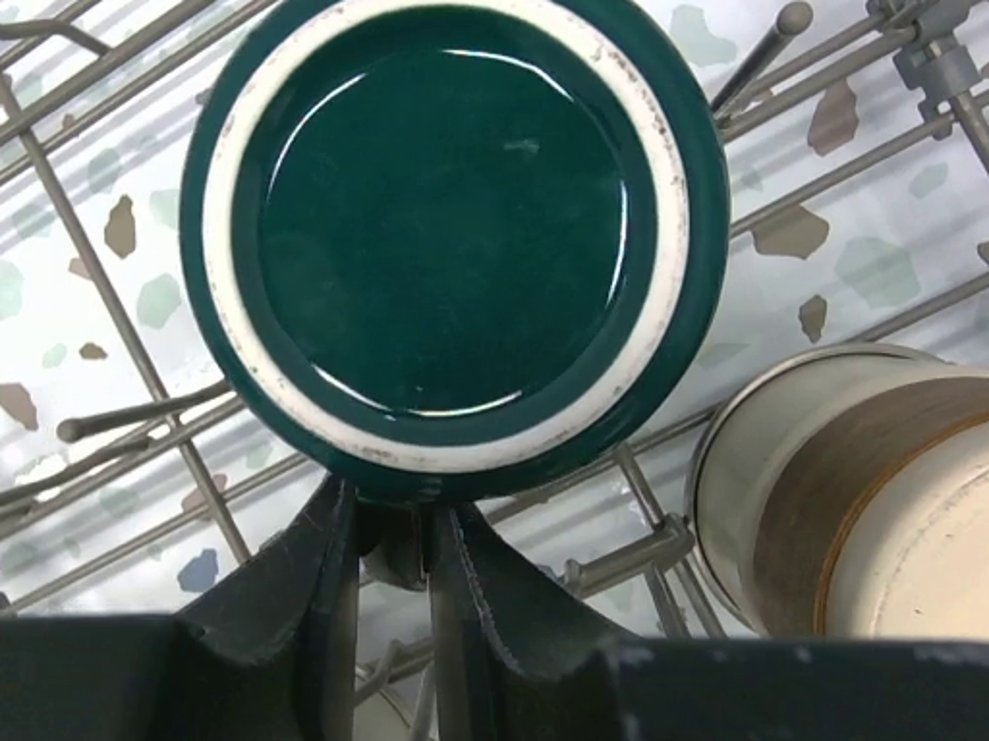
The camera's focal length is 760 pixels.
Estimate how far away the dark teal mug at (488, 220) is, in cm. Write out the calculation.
True size ~ 8.0 cm
Edge pixels: (180, 220), (727, 220)
Size in pixels = 727 - 180 = 547 px
Depth = focal length * true size / size in pixels = 760 * 8.0 / 547 = 11.1 cm
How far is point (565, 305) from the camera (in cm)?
11.2
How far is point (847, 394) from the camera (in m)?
0.146
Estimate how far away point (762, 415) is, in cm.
16.8
